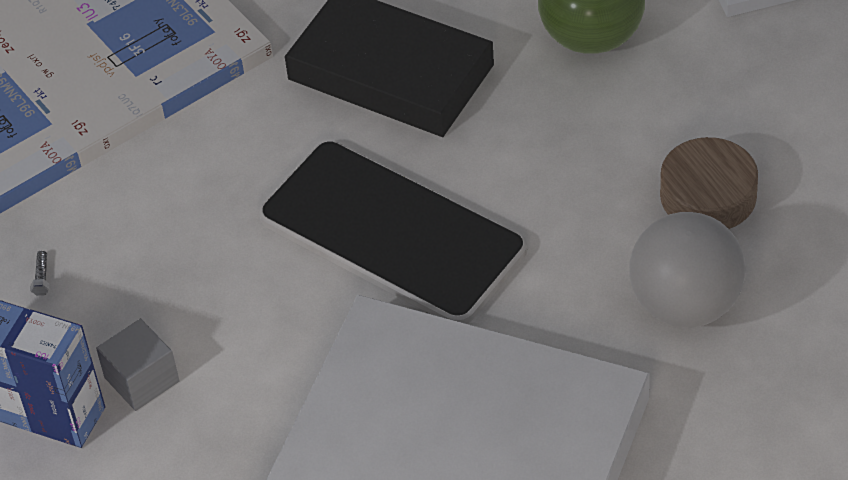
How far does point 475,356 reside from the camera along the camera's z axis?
1273mm

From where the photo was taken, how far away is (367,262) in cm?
133.8

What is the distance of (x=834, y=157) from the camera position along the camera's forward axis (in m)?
1.375

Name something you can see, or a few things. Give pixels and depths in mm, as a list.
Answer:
- bolt (40,275): 1348 mm
- box (391,62): 1412 mm

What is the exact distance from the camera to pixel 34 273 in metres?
1.358

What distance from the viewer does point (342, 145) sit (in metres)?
1.392

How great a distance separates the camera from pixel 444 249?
1.340m

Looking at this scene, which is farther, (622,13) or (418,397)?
(622,13)

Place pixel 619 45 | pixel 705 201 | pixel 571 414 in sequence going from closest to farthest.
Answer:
pixel 571 414 < pixel 705 201 < pixel 619 45

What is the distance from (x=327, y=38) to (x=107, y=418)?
27.5 cm

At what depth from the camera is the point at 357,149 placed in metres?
1.400

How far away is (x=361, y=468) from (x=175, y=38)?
0.338m

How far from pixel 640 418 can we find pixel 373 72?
275mm

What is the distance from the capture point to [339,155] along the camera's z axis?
1.388 metres

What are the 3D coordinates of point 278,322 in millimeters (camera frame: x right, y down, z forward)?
(-79, 45, 1326)

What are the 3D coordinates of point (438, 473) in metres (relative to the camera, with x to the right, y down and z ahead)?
(0.007, 0.118, 1.229)

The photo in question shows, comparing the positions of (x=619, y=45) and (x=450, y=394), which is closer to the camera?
(x=450, y=394)

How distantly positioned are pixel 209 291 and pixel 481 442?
195mm
